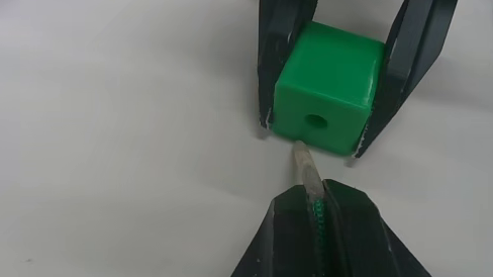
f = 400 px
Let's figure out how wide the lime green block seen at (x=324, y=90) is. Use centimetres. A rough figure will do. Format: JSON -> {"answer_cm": 3}
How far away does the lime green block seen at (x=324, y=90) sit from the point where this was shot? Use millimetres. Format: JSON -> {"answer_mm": 121}
